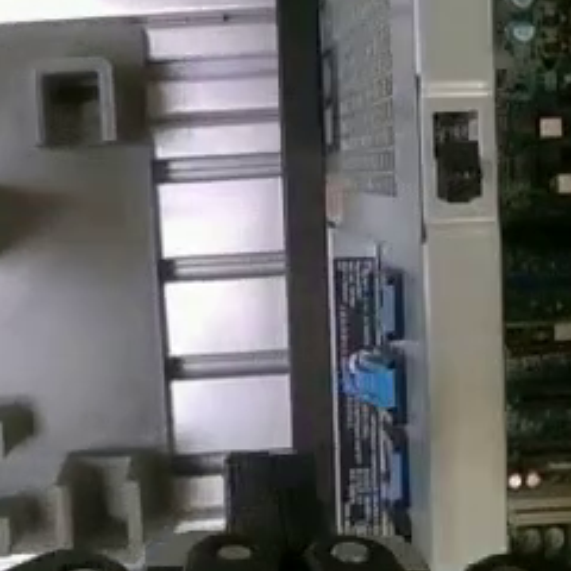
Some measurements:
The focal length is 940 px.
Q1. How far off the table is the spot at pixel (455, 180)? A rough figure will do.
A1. Around 17 centimetres

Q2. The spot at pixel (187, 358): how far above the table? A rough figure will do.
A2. Around 0 centimetres

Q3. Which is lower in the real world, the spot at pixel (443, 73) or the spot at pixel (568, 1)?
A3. The spot at pixel (568, 1)

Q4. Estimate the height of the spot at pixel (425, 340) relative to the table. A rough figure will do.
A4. Around 17 centimetres

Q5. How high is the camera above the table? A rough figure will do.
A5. Around 37 centimetres

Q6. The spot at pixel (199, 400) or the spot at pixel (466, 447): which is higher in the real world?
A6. The spot at pixel (466, 447)

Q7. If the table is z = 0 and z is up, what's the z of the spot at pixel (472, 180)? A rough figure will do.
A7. Around 17 centimetres

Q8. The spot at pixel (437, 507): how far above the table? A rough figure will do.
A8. Around 17 centimetres

